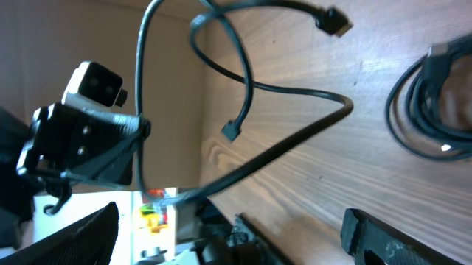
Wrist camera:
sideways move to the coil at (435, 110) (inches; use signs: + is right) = +8
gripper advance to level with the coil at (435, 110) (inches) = 6
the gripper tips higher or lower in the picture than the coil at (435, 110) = lower
